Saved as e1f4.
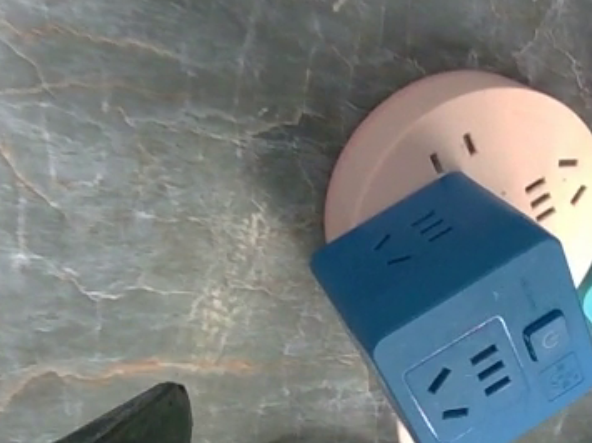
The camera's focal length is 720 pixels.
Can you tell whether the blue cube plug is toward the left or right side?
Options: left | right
right
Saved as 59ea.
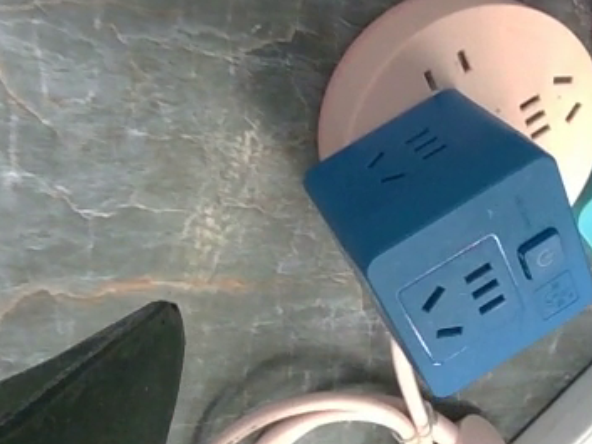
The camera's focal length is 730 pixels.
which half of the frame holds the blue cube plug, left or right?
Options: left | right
right
